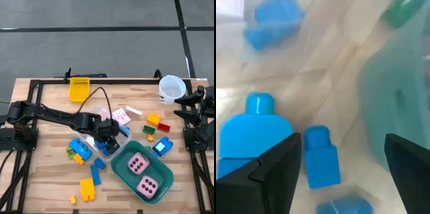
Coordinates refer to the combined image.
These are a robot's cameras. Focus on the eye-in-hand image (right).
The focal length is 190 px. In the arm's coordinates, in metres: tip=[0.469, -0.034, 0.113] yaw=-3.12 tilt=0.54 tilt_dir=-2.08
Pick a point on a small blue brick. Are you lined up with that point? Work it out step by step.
Small blue brick: pixel (321, 158)
Going straight down, the gripper lands at: (315, 137)
Offset right in the image: about 0.006 m
Offset up in the image: about -0.020 m
Image right, in the arm's axes = (cos(yaw), sin(yaw)) = (cos(-3.12), sin(-3.12)) = (-1.000, -0.022)
Image up, in the arm's axes = (-sin(yaw), cos(yaw)) = (0.022, -1.000)
Move = offset right * image right + offset up * image up = 0.006 * (-1.000, -0.022) + (-0.020) * (0.022, -1.000) = (-0.006, 0.020) m
Target = tip + move = (0.469, -0.034) + (-0.006, 0.020) = (0.463, -0.014) m
Distance to move = sqrt((-0.006)^2 + 0.020^2) = 0.021 m
Lined up (within 0.02 m)? 0.021 >= 0.02, so no
